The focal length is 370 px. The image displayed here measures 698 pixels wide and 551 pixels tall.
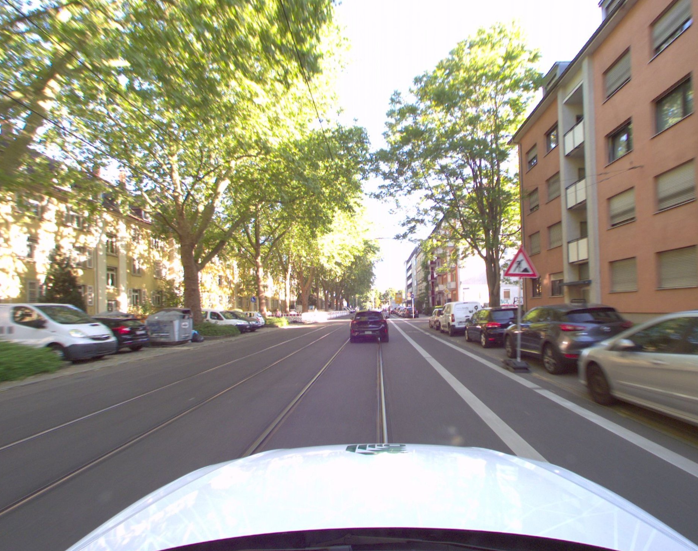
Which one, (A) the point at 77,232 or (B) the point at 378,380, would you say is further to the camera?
(A) the point at 77,232

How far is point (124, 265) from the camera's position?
3415 centimetres

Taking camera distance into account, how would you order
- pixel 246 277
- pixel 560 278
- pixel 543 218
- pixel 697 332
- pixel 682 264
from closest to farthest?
pixel 697 332
pixel 682 264
pixel 560 278
pixel 543 218
pixel 246 277

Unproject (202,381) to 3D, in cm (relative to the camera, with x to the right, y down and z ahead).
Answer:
(-319, 232, 807)

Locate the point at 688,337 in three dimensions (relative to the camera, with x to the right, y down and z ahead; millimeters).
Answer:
(3904, 702, 3915)

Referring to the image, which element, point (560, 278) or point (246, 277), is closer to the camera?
point (560, 278)

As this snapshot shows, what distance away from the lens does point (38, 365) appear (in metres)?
9.89

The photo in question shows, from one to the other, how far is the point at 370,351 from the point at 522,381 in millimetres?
6101

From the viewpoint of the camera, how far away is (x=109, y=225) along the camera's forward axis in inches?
1291

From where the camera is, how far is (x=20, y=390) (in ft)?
27.2

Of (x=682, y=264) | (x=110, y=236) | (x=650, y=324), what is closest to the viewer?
(x=650, y=324)

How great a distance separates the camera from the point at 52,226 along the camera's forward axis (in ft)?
89.8

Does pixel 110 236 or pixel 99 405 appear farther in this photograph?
pixel 110 236

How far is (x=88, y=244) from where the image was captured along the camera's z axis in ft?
100

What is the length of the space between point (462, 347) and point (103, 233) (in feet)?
103

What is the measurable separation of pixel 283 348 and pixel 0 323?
8500 millimetres

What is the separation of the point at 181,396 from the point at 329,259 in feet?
128

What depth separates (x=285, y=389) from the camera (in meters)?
6.93

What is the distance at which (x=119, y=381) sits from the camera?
8.72m

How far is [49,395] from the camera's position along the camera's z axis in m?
7.47

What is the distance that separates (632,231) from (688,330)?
13.5 metres

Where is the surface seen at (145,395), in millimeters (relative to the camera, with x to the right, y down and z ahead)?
(-3829, 2262, 7022)

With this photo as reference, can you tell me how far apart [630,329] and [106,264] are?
3632 centimetres
